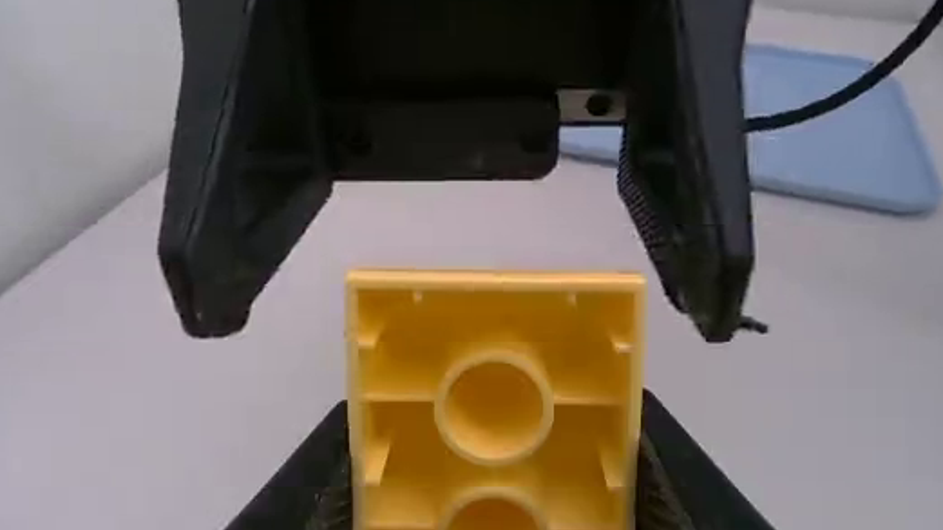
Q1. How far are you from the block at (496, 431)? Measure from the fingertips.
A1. 0.016 m.

